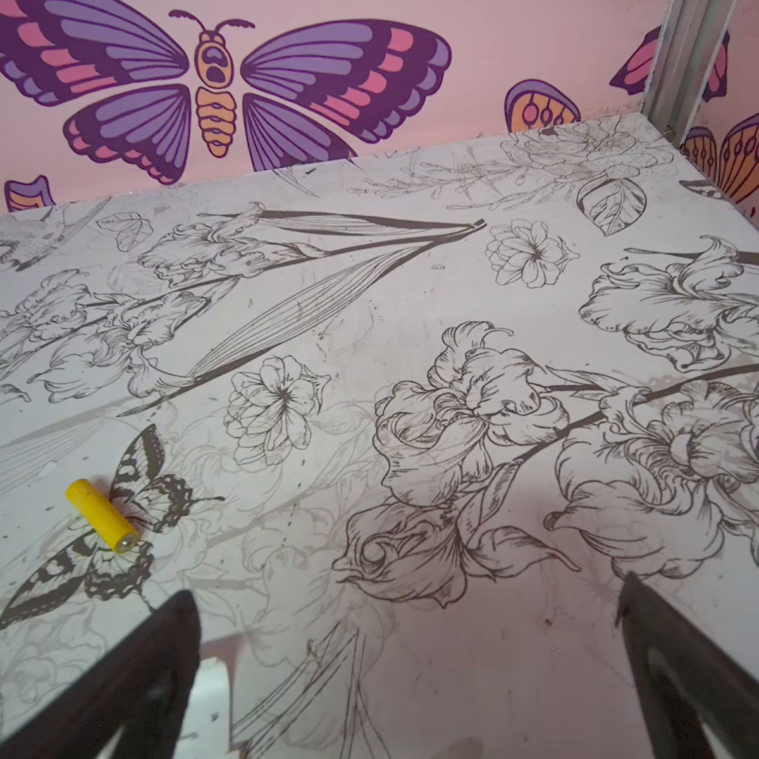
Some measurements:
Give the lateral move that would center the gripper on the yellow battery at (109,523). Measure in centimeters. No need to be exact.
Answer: 13 left
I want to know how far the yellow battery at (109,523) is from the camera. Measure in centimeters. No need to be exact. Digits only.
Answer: 18
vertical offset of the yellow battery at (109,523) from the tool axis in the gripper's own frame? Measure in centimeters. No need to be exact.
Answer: 5 down
